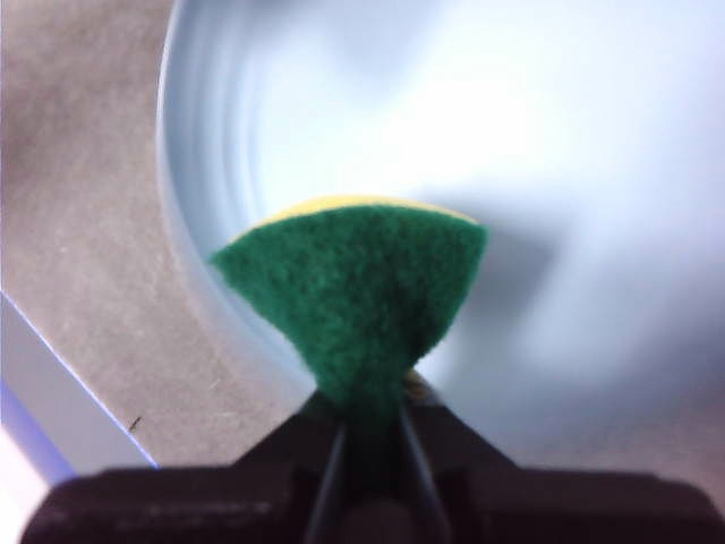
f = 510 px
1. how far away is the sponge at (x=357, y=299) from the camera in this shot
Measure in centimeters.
10.4 centimeters
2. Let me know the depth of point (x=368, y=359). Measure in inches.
4.1 inches
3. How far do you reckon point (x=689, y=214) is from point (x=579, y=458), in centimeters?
10.8 centimeters
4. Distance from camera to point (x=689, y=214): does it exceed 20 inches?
No
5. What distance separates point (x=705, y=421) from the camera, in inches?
7.7 inches
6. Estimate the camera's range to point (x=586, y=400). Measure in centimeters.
20.8 centimeters
